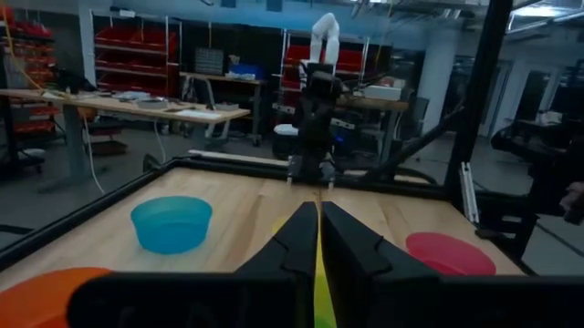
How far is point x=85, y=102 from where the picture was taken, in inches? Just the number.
79.5

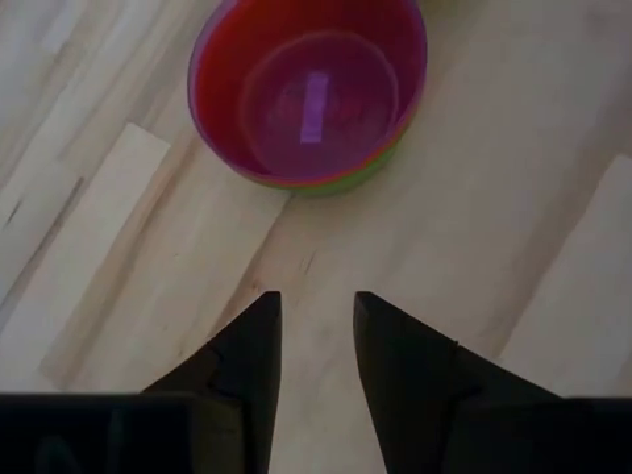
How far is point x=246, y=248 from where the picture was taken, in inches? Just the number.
10.1

